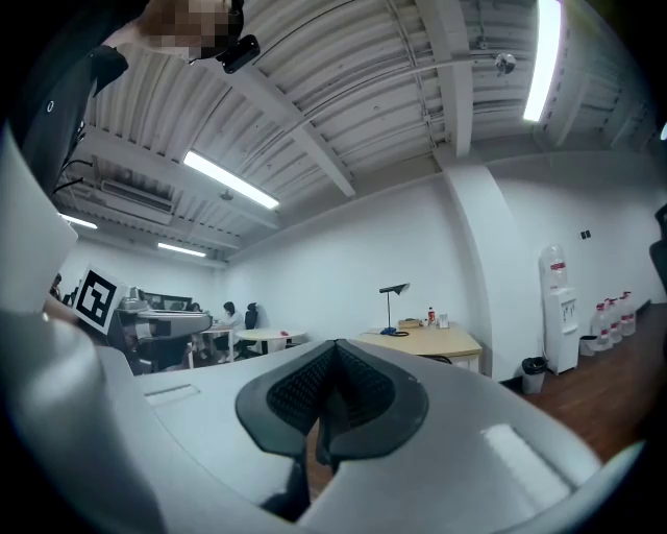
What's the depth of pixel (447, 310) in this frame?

1.57m.

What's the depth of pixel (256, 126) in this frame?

1.40m.

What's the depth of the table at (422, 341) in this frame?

1.02m.

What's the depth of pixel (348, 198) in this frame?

2.45m.

